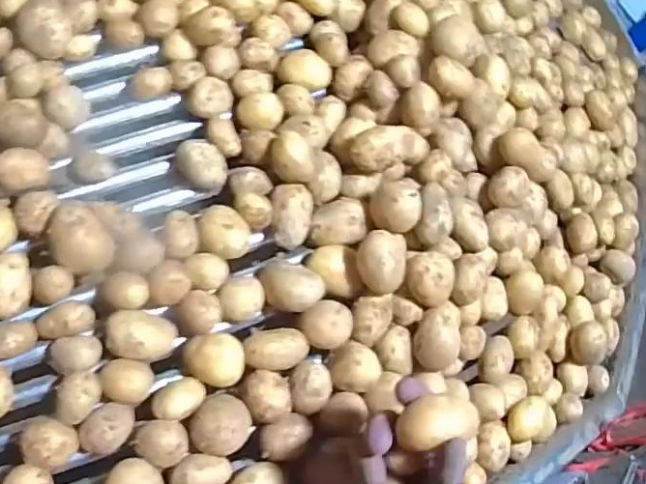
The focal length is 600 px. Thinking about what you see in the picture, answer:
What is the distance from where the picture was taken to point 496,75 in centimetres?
61.3

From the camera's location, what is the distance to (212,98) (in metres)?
0.523

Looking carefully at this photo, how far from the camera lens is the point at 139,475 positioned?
408 mm

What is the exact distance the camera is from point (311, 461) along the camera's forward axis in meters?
0.472

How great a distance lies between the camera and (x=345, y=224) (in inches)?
20.97

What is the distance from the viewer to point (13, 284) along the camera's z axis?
0.412 m

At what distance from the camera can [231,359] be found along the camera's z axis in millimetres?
465

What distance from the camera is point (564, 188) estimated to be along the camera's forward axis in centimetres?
63.4

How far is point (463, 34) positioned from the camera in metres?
0.578
